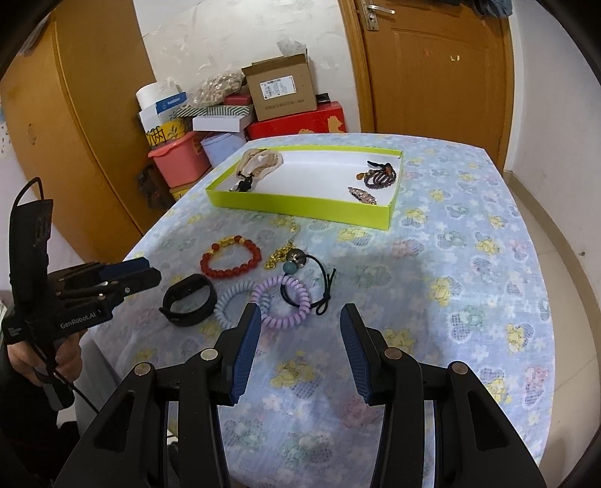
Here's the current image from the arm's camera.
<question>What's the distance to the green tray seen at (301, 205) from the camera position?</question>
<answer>10.6 inches</answer>
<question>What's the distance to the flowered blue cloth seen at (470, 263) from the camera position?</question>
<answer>7.3 inches</answer>
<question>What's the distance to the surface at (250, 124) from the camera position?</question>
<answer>32.6 inches</answer>
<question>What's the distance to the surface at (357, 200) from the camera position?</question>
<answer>11.2 inches</answer>
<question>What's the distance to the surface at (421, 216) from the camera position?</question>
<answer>9.6 inches</answer>
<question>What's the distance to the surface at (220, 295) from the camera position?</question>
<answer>8.9 inches</answer>
